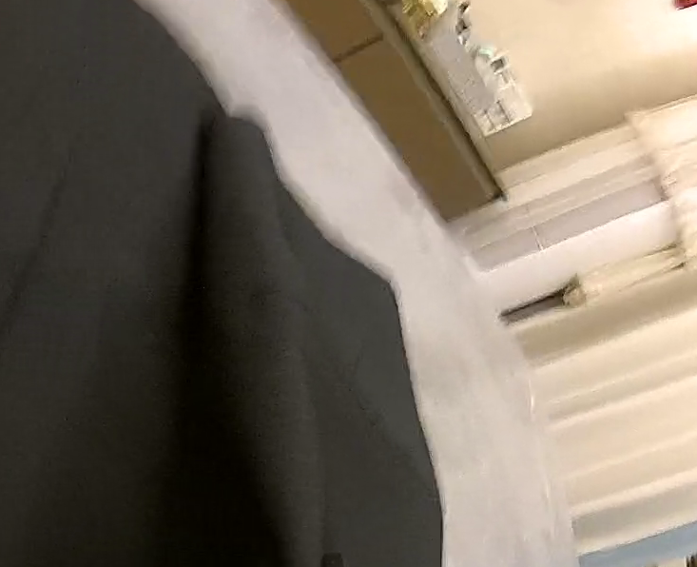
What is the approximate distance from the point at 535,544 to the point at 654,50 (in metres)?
1.81

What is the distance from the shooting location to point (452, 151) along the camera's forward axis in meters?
1.73

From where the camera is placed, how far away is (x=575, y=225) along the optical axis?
1876 millimetres

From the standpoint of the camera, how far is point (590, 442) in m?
1.88

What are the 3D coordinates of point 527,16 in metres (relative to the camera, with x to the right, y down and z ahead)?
(0.487, -0.743, 1.828)

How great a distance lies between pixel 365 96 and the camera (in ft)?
5.23

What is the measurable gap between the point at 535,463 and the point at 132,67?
498mm

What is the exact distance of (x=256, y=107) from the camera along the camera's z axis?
35.3 cm

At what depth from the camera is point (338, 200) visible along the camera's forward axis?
40.5 centimetres

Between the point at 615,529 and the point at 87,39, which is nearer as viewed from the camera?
the point at 87,39

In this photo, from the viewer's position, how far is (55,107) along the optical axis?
19.4cm

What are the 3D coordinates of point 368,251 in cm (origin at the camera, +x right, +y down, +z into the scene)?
(1.2, -1.9, 41.4)

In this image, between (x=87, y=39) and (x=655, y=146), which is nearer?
(x=87, y=39)

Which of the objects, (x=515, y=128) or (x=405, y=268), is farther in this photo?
(x=515, y=128)

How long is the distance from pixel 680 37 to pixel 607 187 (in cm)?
55.0

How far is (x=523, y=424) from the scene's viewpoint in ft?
2.01

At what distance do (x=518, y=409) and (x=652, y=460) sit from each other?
1373mm
